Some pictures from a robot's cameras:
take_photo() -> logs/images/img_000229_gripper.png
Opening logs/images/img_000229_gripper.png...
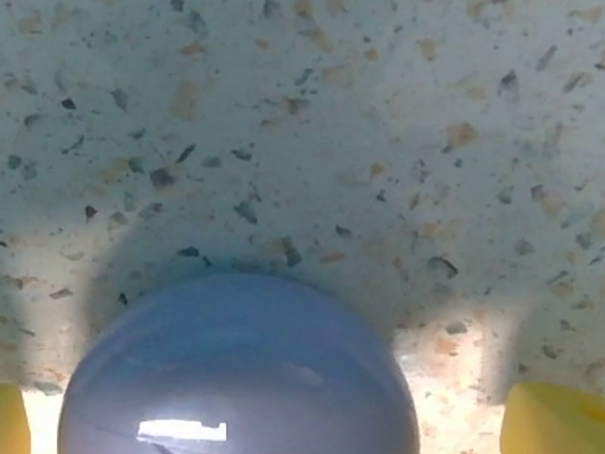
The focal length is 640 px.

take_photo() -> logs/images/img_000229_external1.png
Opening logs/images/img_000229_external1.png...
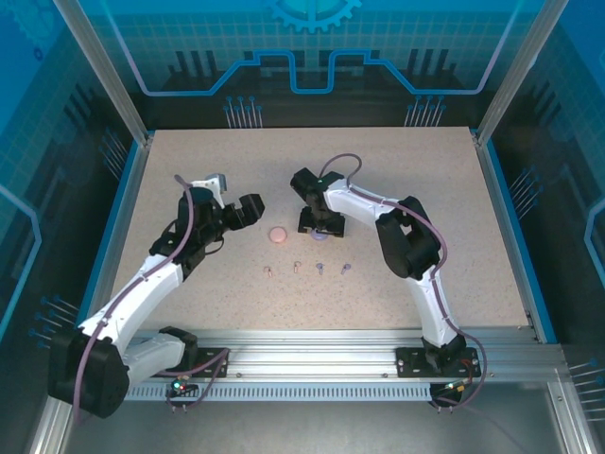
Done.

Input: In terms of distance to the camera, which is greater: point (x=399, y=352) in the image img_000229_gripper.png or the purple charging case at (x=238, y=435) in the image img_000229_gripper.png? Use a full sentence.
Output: For point (x=399, y=352) in the image img_000229_gripper.png versus the purple charging case at (x=238, y=435) in the image img_000229_gripper.png, the deeper object is point (x=399, y=352) in the image img_000229_gripper.png.
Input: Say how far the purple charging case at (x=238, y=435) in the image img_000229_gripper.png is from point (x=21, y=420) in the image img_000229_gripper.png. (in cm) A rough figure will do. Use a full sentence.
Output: The Euclidean distance from the purple charging case at (x=238, y=435) in the image img_000229_gripper.png to point (x=21, y=420) in the image img_000229_gripper.png measures 4 centimetres.
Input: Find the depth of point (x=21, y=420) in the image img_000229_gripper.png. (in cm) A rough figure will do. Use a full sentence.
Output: The photo places point (x=21, y=420) in the image img_000229_gripper.png at a depth of 9 centimetres.
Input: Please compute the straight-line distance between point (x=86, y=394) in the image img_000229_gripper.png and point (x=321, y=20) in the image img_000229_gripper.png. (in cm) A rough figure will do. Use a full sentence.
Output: The 3D distance between point (x=86, y=394) in the image img_000229_gripper.png and point (x=321, y=20) in the image img_000229_gripper.png comes to 6 centimetres.
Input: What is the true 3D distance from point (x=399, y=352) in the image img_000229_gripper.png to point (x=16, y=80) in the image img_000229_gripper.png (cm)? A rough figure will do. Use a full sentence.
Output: The actual distance between point (x=399, y=352) in the image img_000229_gripper.png and point (x=16, y=80) in the image img_000229_gripper.png is close to 7 centimetres.
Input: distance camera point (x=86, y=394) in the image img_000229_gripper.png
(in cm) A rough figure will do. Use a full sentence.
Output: The estimated depth of point (x=86, y=394) in the image img_000229_gripper.png from the camera is 8 centimetres.
